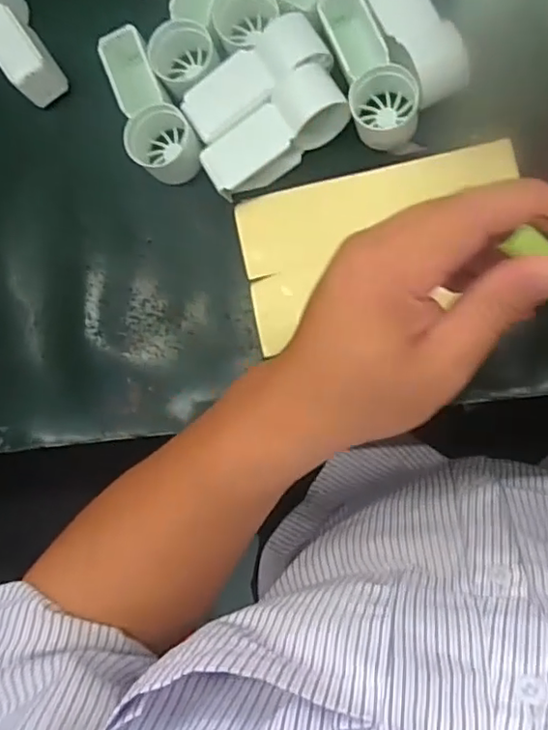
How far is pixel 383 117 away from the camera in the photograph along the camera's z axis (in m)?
0.36

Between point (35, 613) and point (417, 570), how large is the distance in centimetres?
18.8

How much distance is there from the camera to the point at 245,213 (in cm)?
37.5

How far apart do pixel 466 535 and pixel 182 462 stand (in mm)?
159

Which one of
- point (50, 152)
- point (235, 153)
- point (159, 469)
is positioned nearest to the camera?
point (159, 469)

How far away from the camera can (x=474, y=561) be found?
0.30 metres

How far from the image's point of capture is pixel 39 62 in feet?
1.27

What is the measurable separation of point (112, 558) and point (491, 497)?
0.695 ft

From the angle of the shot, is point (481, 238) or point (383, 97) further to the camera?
point (383, 97)

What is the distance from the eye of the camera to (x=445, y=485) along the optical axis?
37.7 centimetres

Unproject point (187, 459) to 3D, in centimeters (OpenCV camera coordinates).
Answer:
(-4.0, 4.5, 29.1)

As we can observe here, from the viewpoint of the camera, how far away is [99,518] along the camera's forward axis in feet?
1.06

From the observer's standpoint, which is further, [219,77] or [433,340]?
[219,77]

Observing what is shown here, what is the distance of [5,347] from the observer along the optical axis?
0.42 meters

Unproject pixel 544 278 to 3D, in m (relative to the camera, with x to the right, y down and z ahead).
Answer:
(0.097, -0.031, 0.205)

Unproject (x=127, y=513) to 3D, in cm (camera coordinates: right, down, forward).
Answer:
(-7.3, 7.5, 31.0)

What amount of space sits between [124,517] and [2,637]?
0.08 metres

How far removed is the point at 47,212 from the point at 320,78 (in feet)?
0.68

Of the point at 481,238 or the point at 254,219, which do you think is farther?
the point at 254,219

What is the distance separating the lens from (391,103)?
0.36 m

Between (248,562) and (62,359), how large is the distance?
0.22m

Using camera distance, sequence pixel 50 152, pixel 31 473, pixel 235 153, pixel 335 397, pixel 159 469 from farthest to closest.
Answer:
pixel 31 473, pixel 50 152, pixel 235 153, pixel 159 469, pixel 335 397

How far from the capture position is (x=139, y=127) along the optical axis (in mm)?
387
